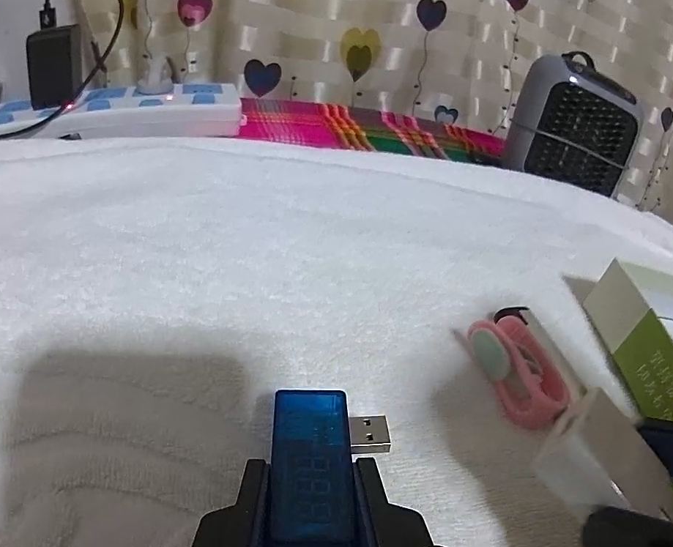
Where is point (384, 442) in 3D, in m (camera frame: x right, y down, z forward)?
(0.015, 0.050, 0.127)

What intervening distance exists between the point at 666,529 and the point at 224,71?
57.3 centimetres

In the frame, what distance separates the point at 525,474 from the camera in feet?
0.46

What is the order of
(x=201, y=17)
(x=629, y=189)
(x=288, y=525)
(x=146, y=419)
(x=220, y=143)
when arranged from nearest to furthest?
(x=288, y=525) → (x=146, y=419) → (x=220, y=143) → (x=201, y=17) → (x=629, y=189)

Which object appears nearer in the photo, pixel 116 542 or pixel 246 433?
pixel 116 542

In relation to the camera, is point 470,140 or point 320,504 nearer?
point 320,504

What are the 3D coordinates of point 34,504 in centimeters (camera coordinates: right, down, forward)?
(-8.6, 6.2, 9.3)

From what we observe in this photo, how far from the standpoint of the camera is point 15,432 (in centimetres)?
10.8

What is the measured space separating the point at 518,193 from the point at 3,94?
0.70 m

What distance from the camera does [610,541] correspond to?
84mm

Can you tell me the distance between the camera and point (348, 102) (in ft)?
1.88

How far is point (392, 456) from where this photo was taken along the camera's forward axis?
0.448 feet

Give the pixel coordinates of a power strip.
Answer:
[132,112]

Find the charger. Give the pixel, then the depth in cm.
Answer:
(594,452), 9.5 cm

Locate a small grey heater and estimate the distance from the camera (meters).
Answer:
[572, 134], 0.335 meters

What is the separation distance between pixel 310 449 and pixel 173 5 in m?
0.56

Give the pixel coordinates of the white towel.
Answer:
(88,299)

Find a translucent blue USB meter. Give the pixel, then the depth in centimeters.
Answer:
[312,438], 11.5 centimeters

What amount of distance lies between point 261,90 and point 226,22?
100 millimetres

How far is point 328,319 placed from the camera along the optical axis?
6.97 inches

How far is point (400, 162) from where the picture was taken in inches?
12.08

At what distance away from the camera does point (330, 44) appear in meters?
0.53
